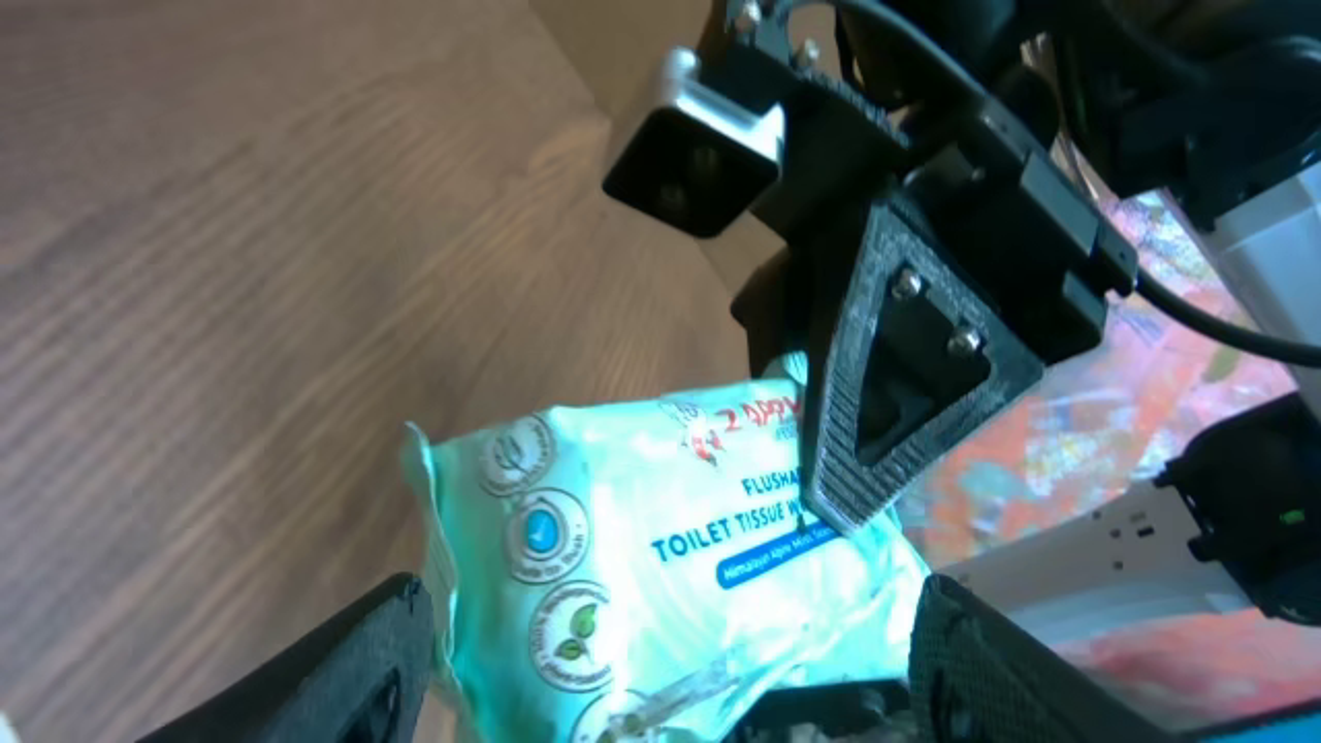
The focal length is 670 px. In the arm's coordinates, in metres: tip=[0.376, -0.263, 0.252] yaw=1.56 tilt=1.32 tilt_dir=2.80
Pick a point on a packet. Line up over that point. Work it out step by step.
Packet: pixel (645, 587)
Going straight down, the gripper lands at: (600, 626)
Offset right in the picture ≈ 0.005 m
Offset up in the picture ≈ 0.007 m
Picture right, in the arm's axes = (cos(yaw), sin(yaw)) = (cos(1.56), sin(1.56)) = (0.011, 1.000)
Picture up, in the arm's axes = (-sin(yaw), cos(yaw)) = (-1.000, 0.011)
Move = offset right * picture right + offset up * picture up = 0.005 * (0.011, 1.000) + 0.007 * (-1.000, 0.011) = (-0.007, 0.005) m
Target = tip + move = (0.376, -0.263) + (-0.007, 0.005) = (0.369, -0.258) m
Length of the move = sqrt((-0.007)^2 + 0.005^2) = 0.009 m
Lined up to begin with (within 0.02 m)? 0.009 < 0.02, so yes
